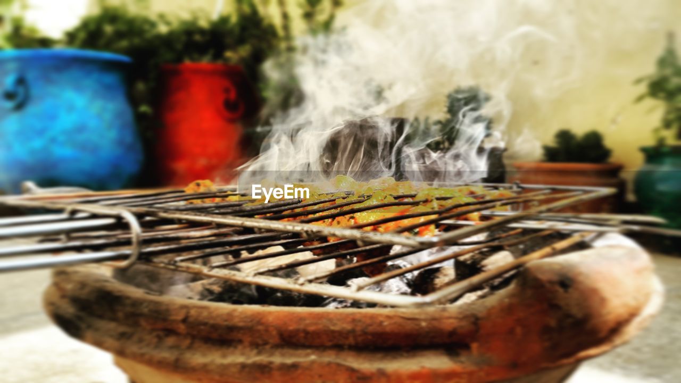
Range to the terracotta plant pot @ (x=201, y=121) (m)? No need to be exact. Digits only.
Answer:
1.66
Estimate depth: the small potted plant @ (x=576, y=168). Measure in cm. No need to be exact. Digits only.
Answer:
161
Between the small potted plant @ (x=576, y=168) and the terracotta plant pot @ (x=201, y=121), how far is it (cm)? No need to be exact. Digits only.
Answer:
104
